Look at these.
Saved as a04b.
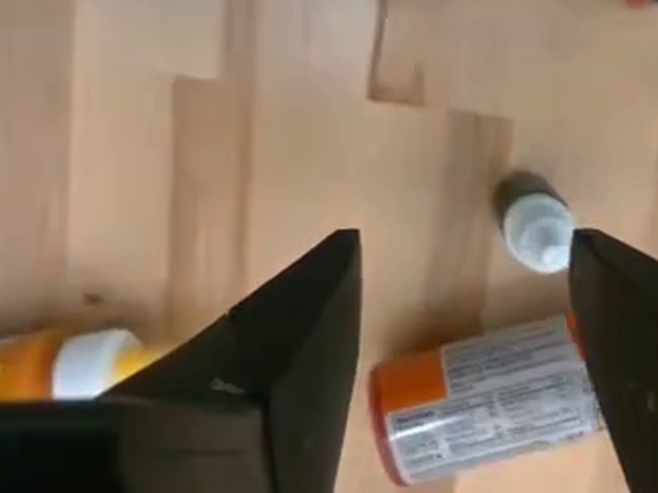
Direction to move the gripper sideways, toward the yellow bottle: left.
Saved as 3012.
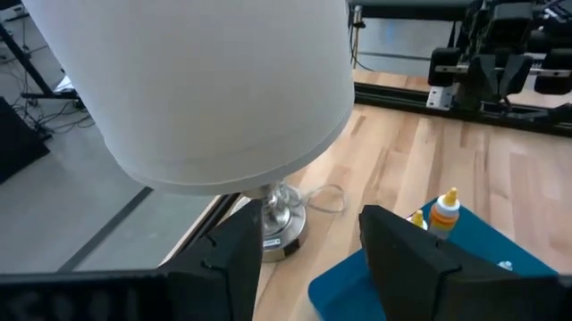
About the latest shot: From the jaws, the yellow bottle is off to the right as seen in the photo.
